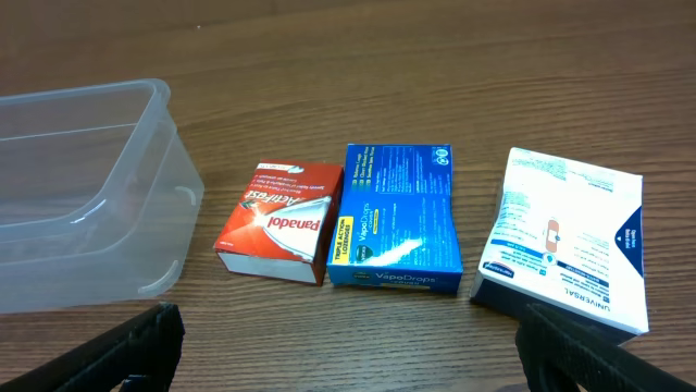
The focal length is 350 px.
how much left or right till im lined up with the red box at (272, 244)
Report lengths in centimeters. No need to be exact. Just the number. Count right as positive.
-5
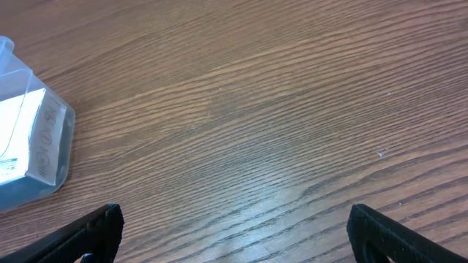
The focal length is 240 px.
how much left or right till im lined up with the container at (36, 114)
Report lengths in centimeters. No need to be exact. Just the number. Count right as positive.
-19
